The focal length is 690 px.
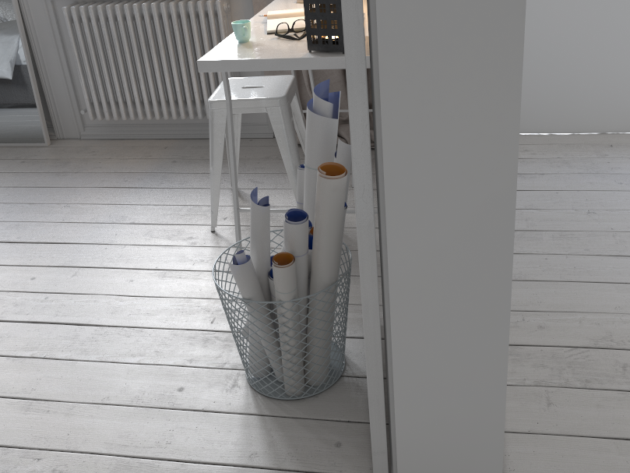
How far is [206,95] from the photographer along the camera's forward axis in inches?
139

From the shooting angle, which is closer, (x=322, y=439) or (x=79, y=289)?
(x=322, y=439)

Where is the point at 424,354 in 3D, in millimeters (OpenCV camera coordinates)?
(215, 231, 1363)

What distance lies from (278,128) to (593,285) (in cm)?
124

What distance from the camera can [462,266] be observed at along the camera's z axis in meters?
1.25

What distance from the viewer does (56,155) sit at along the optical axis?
371 cm

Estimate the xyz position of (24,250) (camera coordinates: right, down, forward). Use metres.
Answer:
(-1.16, 0.05, 2.80)

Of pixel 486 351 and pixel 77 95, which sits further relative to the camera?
pixel 77 95

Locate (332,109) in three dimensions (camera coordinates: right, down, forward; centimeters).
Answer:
(4, -32, 176)

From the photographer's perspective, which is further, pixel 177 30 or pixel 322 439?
pixel 177 30

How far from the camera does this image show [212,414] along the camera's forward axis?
1.88 m

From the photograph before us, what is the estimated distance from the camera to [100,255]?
271 cm

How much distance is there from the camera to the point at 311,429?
1.79 m

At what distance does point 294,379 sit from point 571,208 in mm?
1450

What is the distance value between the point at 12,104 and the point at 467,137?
332 cm

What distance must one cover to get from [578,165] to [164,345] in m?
1.97

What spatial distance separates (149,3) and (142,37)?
17 centimetres

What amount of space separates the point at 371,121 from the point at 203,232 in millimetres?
1091

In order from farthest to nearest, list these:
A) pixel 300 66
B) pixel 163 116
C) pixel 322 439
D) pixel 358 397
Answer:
pixel 163 116 > pixel 300 66 > pixel 358 397 > pixel 322 439

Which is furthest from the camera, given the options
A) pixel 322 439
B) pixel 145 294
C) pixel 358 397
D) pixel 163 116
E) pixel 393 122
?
pixel 163 116

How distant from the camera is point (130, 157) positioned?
3.60 metres

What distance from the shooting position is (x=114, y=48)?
3.55 m

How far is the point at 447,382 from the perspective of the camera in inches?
54.6
